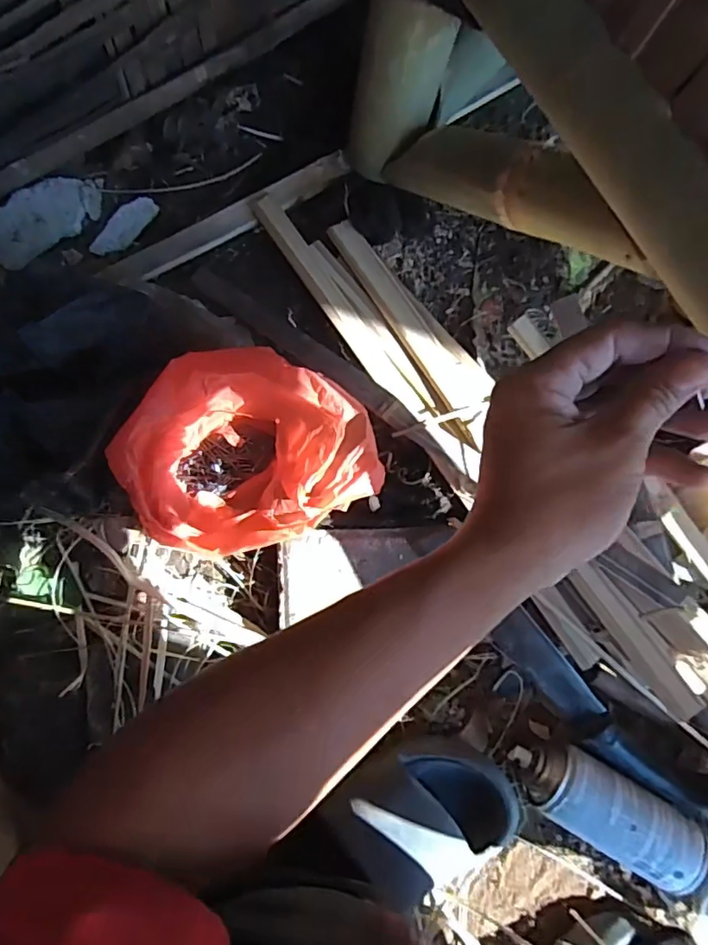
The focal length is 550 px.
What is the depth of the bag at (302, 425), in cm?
48.0
